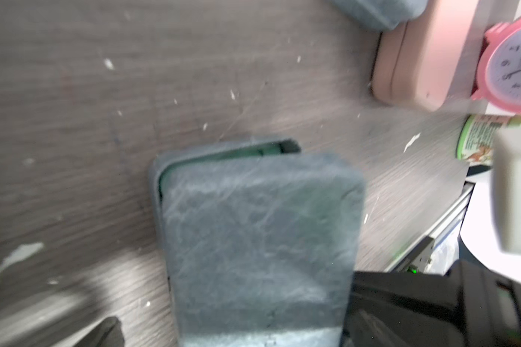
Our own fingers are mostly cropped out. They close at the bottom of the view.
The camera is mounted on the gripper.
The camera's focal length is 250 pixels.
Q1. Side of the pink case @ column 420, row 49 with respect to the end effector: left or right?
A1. Right

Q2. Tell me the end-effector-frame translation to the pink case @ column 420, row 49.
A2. Right by 4.4 in, up by 3.6 in, forward by 4.2 in

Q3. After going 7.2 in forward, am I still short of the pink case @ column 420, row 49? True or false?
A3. False

